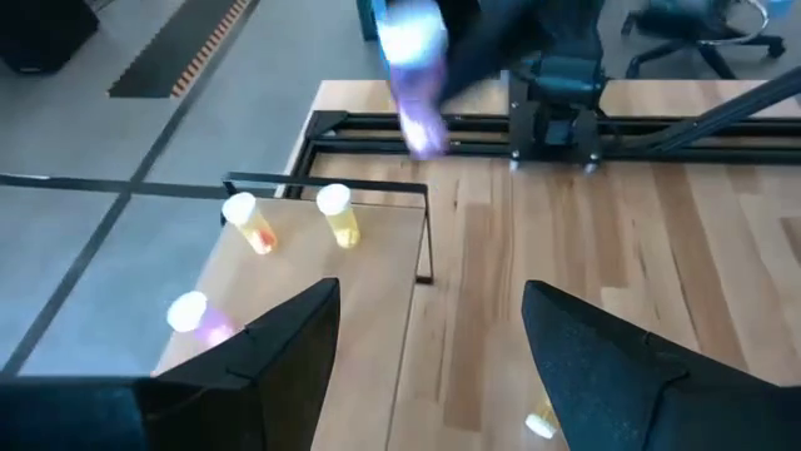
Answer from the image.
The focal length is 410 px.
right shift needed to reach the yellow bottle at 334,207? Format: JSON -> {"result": false}
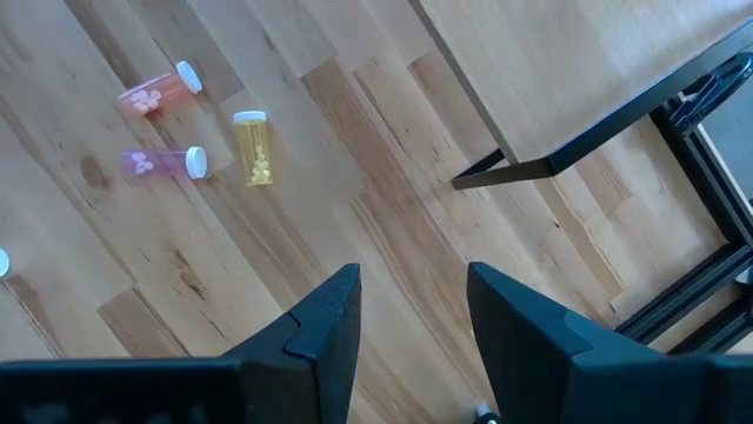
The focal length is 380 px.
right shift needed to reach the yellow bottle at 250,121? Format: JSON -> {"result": false}
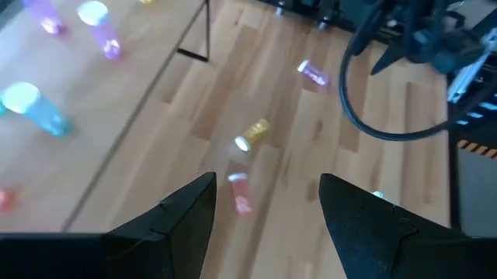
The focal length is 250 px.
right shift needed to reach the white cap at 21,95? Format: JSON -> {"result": false}
